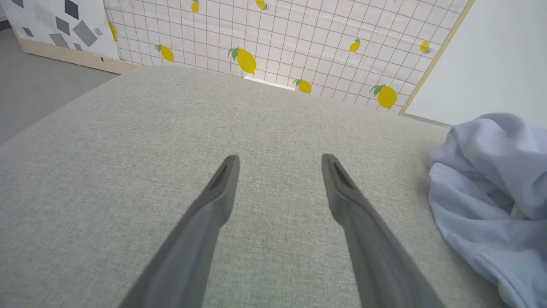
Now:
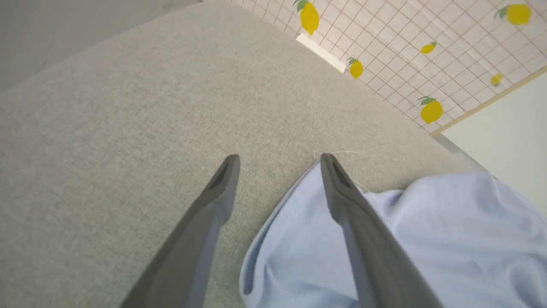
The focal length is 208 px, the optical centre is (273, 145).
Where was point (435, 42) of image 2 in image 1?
[358, 38]
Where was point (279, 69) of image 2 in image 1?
[203, 97]
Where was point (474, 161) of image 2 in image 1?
[452, 125]
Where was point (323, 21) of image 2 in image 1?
[258, 59]
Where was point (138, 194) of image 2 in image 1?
[47, 249]
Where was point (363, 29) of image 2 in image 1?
[294, 52]
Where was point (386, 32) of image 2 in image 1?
[314, 47]
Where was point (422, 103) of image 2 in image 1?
[375, 93]
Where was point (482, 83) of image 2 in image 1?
[415, 55]
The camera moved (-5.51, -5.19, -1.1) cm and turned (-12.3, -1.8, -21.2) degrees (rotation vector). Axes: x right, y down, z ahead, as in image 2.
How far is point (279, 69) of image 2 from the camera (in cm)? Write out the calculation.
Same point in image 1: (203, 97)
Lens distortion: small
Corrected for the turn = (203, 97) rotated by (12.3, 1.8, 21.2) degrees = (237, 25)
Shift in y = 25 - 69 = -44 px
Pixels from centre = 25 - 145 = -120 px
Depth = (focal length × move down - pixels from centre × move ahead) / shift = (208 × (-5.19) - (-120) × (-1.1)) / (-44) = (-1079.52 - 132) / (-44) = -1211.52 / (-44) = 27.5 cm
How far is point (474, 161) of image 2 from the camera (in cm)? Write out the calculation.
Same point in image 1: (452, 125)
Lens distortion: too large to triangulate
Depth by eye ≈ 103.2 cm
